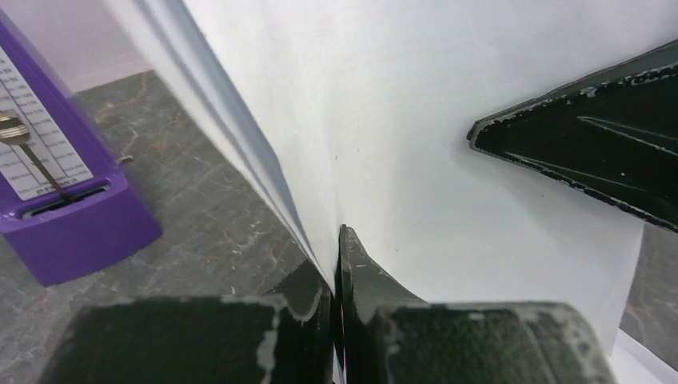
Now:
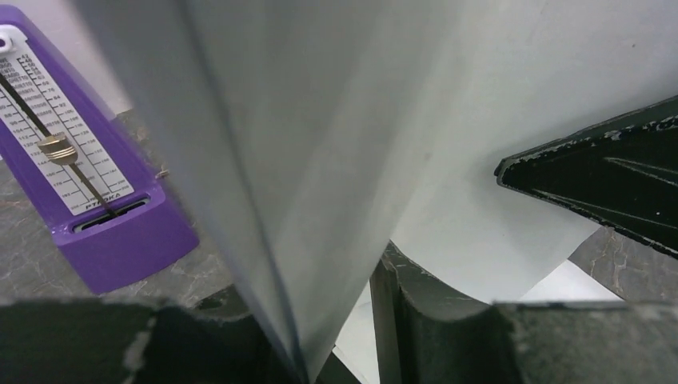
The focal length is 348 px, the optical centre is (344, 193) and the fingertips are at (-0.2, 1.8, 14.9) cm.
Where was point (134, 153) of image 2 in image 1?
[94, 135]
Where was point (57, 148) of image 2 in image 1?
[6, 126]
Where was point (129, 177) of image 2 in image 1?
[87, 161]
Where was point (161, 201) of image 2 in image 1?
[123, 188]
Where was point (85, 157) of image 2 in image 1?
[38, 137]
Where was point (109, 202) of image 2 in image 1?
[65, 188]
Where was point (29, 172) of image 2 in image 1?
out of view
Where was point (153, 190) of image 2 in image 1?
[114, 176]
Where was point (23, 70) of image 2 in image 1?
out of view
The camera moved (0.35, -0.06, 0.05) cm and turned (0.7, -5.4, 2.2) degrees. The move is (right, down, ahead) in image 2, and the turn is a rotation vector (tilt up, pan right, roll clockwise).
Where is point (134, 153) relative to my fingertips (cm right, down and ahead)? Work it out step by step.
Match in image 1: (94, 135)
Lens distortion: small
Corrected for the turn = (94, 135) rotated by (-0.7, 5.4, -2.2) degrees = (139, 151)
Shift in x = 139 − 134 = 5 px, too small to triangulate
Estimated depth ≈ 26.6 cm
Right of the camera ≈ -16.3 cm
Down from the camera ≈ -3.1 cm
Offset = (right, down, depth) − fingertips = (-16.3, -3.1, 26.6) − (-0.2, 1.8, 14.9) = (-16.1, -4.9, 11.7) cm
Is that point where the fingertips would close? no
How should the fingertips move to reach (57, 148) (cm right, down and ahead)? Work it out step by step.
Match in image 1: (6, 126)
Lens distortion: small
Corrected for the turn = (6, 126) rotated by (-0.7, 5.4, -2.2) degrees = (63, 147)
Shift in x = 63 − 57 = 6 px, too small to triangulate
Estimated depth ≈ 21.7 cm
Right of the camera ≈ -18.2 cm
Down from the camera ≈ -2.9 cm
Offset = (right, down, depth) − fingertips = (-18.2, -2.9, 21.7) − (-0.2, 1.8, 14.9) = (-18.0, -4.7, 6.8) cm
Is that point where the fingertips would close? no
